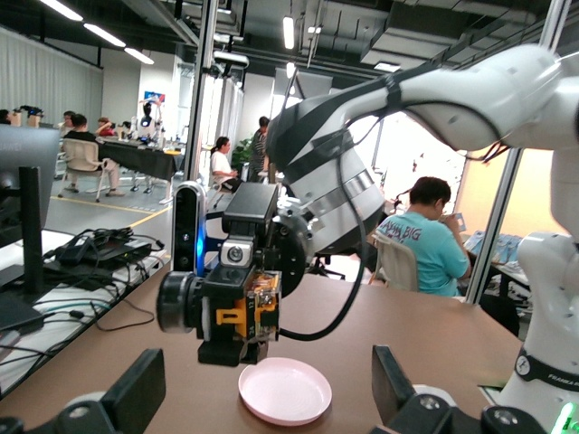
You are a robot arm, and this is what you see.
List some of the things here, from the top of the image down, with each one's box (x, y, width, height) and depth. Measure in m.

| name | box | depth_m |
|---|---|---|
| black computer monitor | [0, 125, 60, 168] | 0.968 |
| beige chair | [374, 231, 45, 61] | 2.014 |
| pink plate | [238, 357, 94, 69] | 0.700 |

